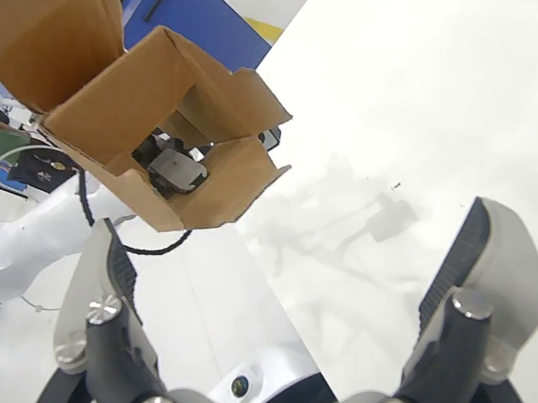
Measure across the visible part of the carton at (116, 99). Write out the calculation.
Actual size ≈ 8.2 cm
Edges: (70, 154), (174, 32)
Size in the image = √((174 − 70)² + (154 − 32)²) = 160 px
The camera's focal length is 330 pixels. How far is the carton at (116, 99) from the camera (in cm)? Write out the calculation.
Distance from the camera = focal length × actual size ÷ size in the image = 330 × 8.2 ÷ 160 = 16.9 cm
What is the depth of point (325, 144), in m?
0.497
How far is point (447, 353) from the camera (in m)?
0.064
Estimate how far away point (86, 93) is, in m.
0.157
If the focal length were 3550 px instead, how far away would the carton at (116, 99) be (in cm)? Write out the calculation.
Distance from the camera = focal length × actual size ÷ size in the image = 3550 × 8.2 ÷ 160 = 181.9 cm
